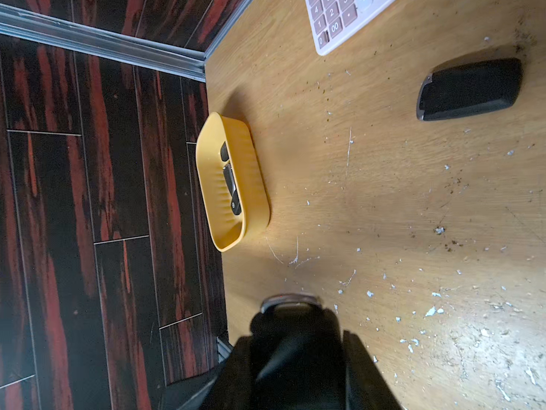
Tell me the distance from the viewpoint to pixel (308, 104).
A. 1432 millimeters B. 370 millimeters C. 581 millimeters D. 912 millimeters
B.
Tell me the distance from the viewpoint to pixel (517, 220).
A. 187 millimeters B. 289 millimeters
A.
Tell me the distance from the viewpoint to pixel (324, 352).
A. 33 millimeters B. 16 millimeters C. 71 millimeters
C.
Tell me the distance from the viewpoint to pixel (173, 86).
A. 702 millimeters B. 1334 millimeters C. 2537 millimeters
A.
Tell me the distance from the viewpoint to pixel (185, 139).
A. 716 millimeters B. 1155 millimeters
A.
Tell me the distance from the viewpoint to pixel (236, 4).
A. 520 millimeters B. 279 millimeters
A.
